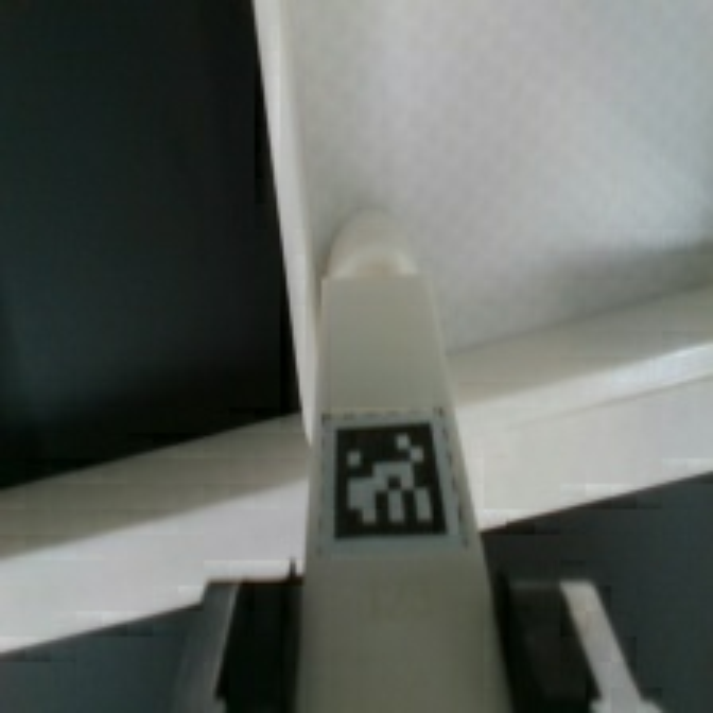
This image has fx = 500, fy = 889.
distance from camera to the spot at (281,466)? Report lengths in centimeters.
17.1
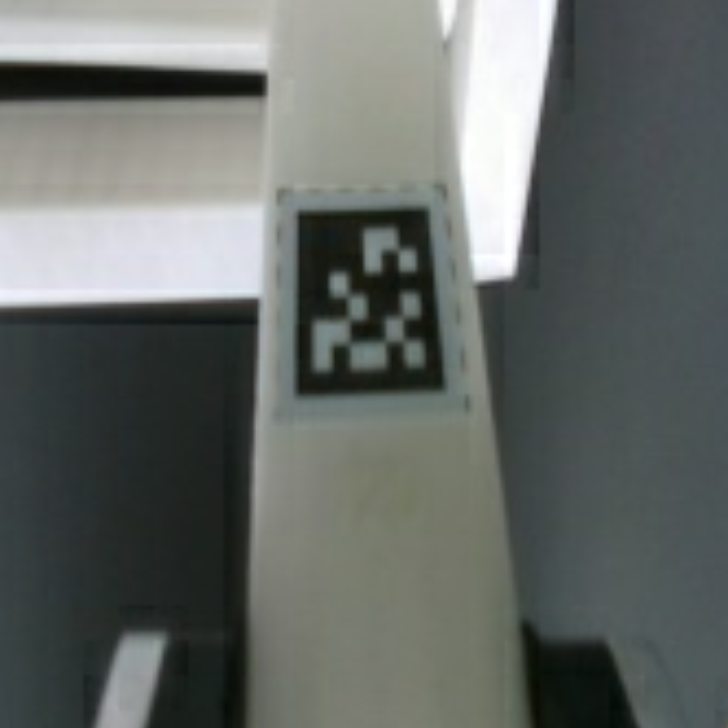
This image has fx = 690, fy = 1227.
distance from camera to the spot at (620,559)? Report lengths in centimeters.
33.2
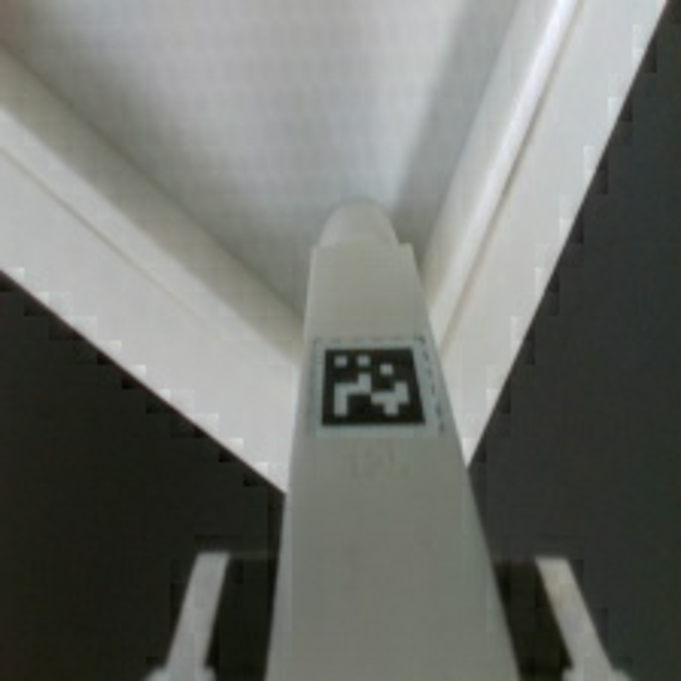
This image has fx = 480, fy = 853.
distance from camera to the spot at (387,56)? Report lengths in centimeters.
16.5
